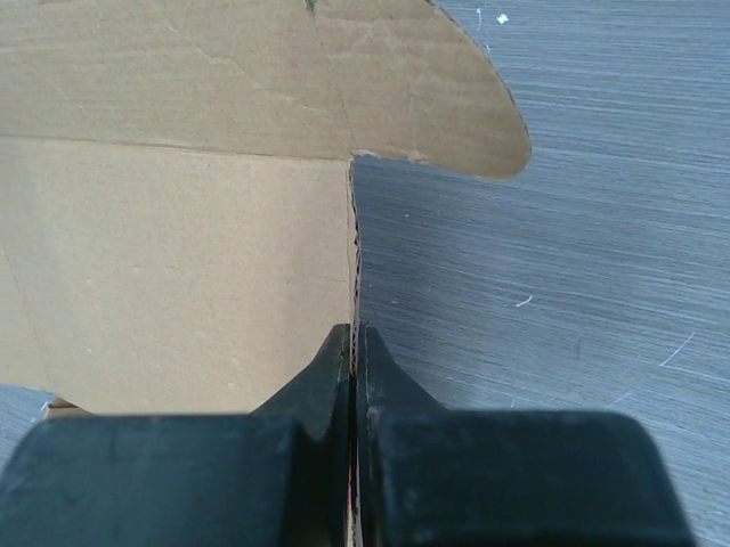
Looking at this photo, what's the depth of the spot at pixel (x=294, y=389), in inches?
Measured from the camera, the spot at pixel (x=294, y=389) is 3.6 in away.
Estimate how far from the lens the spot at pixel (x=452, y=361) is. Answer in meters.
From the viewpoint of this photo, the spot at pixel (x=452, y=361) is 0.305 m away.
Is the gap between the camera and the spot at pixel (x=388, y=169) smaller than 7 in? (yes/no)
No.
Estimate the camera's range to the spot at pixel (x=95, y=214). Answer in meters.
The range from the camera to the spot at pixel (x=95, y=214) is 0.256 m.
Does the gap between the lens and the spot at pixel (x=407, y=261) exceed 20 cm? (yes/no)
Yes.
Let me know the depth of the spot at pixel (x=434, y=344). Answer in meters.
Relative to the camera, the spot at pixel (x=434, y=344) sits at a depth of 0.310 m.
